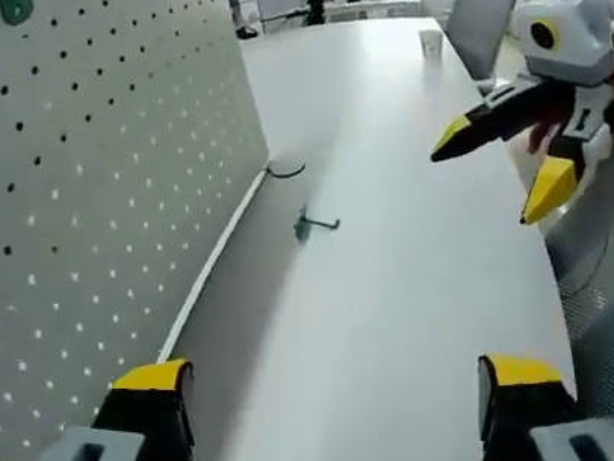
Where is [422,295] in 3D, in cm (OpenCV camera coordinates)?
(10.1, 5.8, 26.5)

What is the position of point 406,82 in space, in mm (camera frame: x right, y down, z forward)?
(218, -331, 637)

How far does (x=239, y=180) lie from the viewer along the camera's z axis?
1.301 feet

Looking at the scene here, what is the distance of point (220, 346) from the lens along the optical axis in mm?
270

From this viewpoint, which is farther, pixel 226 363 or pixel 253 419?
pixel 226 363

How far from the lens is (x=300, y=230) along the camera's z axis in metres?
0.350

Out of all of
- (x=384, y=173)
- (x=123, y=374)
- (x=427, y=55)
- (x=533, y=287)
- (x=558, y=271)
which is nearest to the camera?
(x=123, y=374)

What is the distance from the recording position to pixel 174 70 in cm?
25.7

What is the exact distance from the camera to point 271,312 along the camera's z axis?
289mm

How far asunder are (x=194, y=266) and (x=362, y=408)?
211mm

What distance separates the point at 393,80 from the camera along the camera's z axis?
0.650 m

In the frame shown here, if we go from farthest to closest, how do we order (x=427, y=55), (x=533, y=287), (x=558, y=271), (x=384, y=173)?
1. (x=427, y=55)
2. (x=384, y=173)
3. (x=558, y=271)
4. (x=533, y=287)

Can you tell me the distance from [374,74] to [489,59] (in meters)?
0.402

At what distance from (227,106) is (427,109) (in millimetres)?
359

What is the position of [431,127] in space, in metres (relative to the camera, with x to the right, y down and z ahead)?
(0.199, -0.164, 0.467)

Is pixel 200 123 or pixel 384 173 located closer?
pixel 200 123

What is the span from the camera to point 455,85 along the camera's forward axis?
1.921 feet

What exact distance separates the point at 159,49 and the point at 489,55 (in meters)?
0.923

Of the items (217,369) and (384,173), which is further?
(384,173)

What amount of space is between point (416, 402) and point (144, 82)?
332mm

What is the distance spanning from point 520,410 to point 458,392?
0.162 meters

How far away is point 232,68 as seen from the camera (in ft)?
1.148

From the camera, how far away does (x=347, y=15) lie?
110.62 inches
